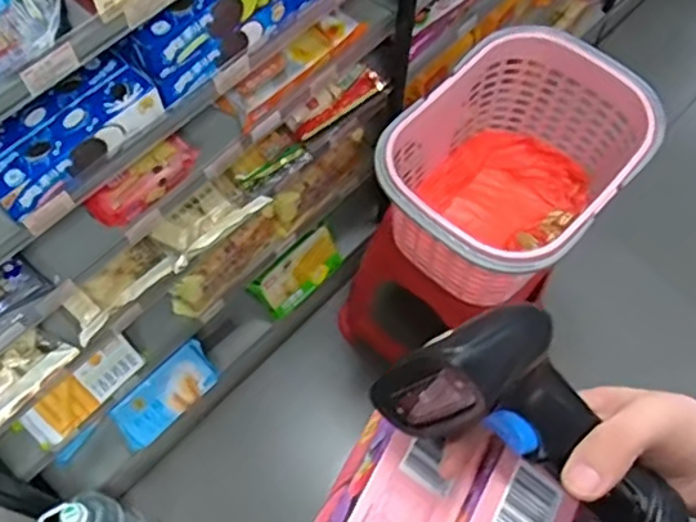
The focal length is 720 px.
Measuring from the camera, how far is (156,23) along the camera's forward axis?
772 millimetres

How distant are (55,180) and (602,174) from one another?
89.2 centimetres

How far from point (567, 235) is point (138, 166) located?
1.960 feet

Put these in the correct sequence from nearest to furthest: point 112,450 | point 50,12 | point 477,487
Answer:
point 477,487, point 50,12, point 112,450

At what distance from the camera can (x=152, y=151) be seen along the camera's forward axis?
3.097 ft

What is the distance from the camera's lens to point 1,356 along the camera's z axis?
983 mm

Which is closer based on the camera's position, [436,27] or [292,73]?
[292,73]

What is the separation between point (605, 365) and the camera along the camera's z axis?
1645 mm

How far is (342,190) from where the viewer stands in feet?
4.72

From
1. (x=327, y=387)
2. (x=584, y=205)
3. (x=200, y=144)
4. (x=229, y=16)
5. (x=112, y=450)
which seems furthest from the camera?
(x=327, y=387)

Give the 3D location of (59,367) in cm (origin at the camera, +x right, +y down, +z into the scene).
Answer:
(-41.5, 15.3, 101.5)

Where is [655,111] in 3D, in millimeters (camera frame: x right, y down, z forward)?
(463, -226, 1105)

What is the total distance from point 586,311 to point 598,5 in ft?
2.83

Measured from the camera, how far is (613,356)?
5.406ft

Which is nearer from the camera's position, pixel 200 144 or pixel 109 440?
pixel 200 144

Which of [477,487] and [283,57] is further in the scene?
[283,57]

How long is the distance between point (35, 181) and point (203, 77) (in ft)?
0.76

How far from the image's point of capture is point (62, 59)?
2.175 feet

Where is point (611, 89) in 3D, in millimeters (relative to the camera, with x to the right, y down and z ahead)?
(409, -267, 1135)

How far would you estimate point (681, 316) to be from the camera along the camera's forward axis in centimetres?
164.4

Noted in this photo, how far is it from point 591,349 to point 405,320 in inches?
17.66

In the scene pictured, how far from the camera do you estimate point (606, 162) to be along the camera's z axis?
1.22 meters

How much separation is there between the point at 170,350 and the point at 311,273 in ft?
1.25
